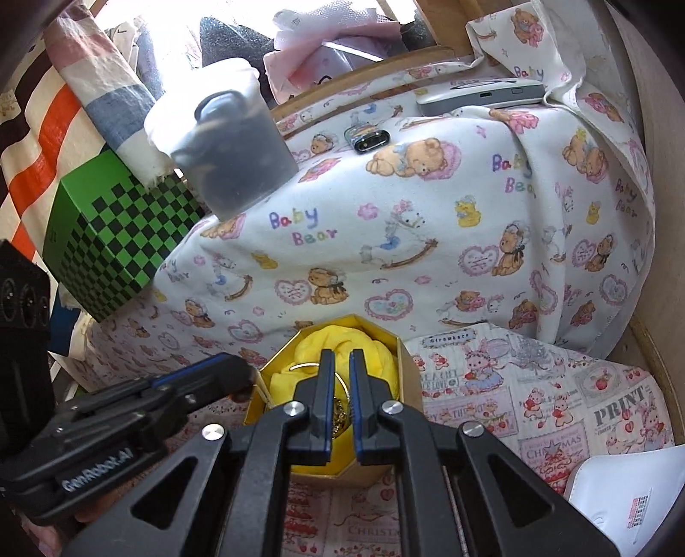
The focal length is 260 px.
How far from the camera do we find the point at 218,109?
12.3cm

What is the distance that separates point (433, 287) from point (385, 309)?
41 millimetres

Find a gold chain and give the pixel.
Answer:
(341, 414)

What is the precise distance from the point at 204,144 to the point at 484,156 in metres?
0.17

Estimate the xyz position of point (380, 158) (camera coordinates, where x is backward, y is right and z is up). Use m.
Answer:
(-0.123, 0.021, 0.067)

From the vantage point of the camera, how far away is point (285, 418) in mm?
73

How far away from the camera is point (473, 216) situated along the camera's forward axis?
5.20 inches

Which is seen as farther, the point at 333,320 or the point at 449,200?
the point at 333,320

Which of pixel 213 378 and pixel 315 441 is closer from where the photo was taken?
pixel 315 441

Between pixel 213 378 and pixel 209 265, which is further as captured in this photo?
pixel 209 265

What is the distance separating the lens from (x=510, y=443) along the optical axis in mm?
114

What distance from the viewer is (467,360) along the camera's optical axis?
17.4 centimetres

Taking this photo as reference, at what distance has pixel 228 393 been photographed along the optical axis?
120 mm

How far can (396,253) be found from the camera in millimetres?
154

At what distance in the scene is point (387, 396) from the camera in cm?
8.9

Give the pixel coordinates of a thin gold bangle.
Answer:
[304,365]

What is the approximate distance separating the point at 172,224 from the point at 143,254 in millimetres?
53

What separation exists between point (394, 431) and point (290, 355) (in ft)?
0.50

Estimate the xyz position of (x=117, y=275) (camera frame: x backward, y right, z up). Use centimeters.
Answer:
(-17.0, -19.9, 1.2)
